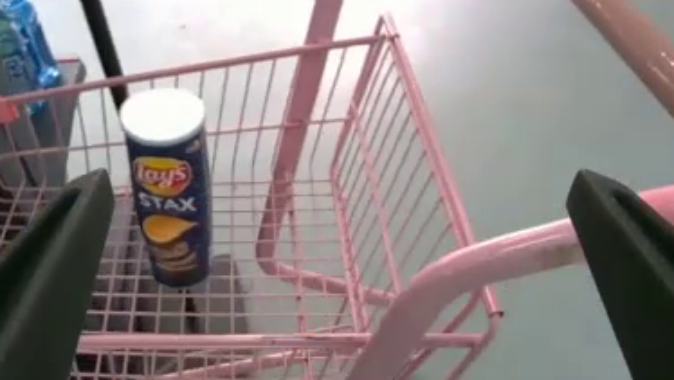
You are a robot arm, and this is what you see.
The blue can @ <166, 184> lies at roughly 484 millimeters from the camera.
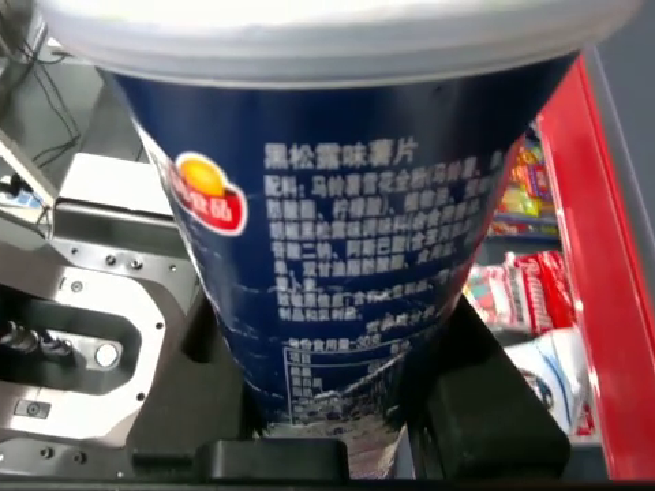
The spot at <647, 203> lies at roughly 285 millimeters from the camera.
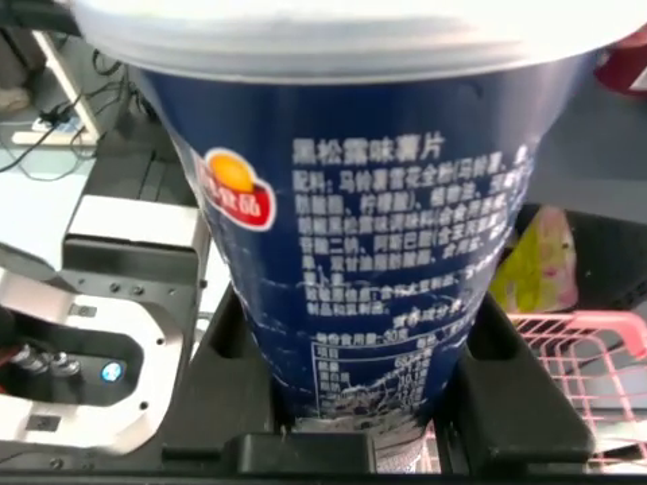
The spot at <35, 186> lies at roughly 1440 millimeters from the camera.
